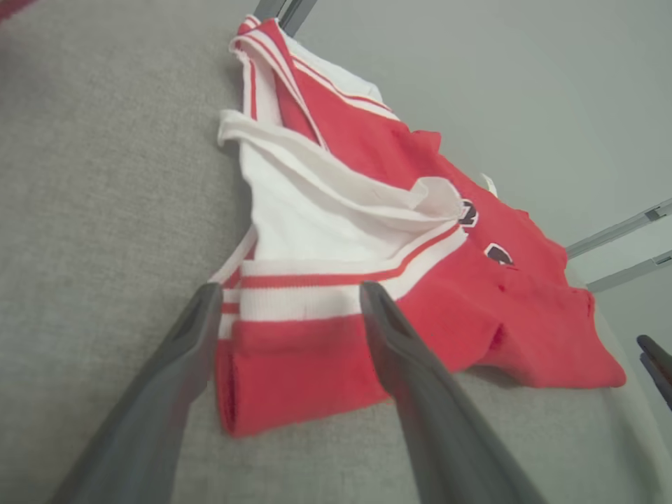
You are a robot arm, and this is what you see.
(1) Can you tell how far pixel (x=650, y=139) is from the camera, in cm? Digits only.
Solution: 77.2
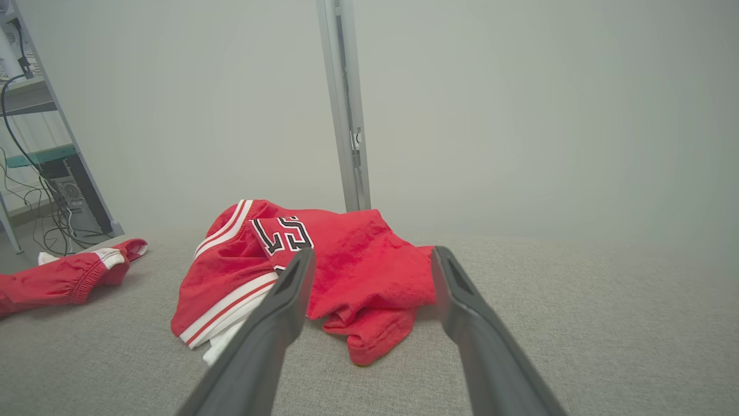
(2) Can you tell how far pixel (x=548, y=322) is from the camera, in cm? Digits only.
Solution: 25.6
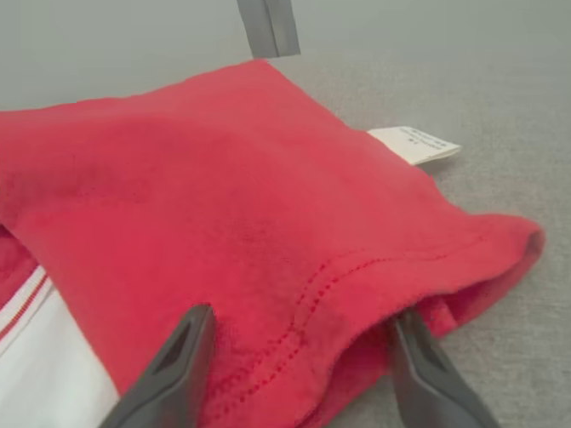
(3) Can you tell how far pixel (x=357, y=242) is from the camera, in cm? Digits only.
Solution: 11.4
